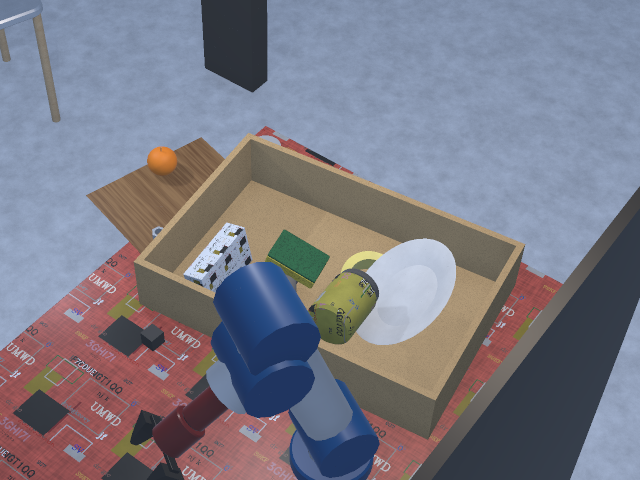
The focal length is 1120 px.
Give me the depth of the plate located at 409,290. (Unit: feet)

6.5ft

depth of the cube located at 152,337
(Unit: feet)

6.6ft

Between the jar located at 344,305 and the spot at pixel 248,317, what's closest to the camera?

the spot at pixel 248,317

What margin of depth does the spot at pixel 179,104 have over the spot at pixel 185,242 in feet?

5.4ft

